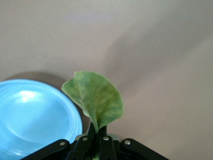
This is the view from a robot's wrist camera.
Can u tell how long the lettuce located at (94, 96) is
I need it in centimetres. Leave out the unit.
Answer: 7.5
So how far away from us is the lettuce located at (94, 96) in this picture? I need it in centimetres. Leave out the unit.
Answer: 15.2
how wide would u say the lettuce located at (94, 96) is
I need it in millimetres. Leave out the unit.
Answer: 47
